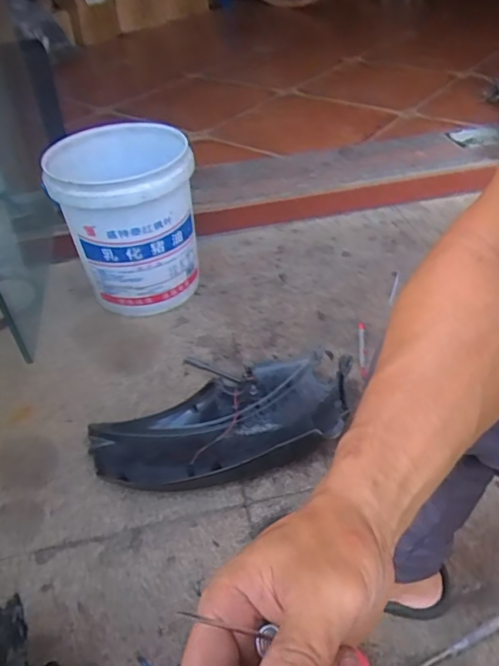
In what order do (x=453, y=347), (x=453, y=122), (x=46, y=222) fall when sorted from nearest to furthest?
(x=453, y=347) < (x=46, y=222) < (x=453, y=122)

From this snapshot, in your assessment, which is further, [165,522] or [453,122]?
[453,122]

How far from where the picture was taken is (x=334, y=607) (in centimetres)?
20.1

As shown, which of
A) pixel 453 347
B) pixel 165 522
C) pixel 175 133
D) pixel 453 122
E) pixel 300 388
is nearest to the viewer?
pixel 453 347

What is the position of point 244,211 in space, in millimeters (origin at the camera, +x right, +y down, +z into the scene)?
(-13, -306, 1307)

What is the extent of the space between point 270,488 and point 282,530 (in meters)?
0.60

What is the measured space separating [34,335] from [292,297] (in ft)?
1.79

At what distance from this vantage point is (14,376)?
989 millimetres

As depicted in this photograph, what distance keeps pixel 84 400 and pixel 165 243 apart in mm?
335

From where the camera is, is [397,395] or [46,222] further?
[46,222]

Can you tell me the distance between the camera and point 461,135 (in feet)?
4.92

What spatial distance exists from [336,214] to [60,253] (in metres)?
0.71

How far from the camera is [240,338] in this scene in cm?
106.9

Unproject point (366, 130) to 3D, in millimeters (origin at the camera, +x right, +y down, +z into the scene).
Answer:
(356, -616, 1578)

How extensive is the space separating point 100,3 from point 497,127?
1.72m

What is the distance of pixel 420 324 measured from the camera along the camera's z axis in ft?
1.03

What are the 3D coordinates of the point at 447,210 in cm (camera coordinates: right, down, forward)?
(52.1, -32.2, 136.5)

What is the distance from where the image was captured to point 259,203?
131.0 centimetres

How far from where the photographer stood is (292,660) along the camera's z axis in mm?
187

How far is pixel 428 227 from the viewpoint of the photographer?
1324 mm

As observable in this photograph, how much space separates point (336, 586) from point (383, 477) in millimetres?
73

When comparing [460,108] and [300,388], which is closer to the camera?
[300,388]

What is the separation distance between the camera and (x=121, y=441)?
0.88 metres
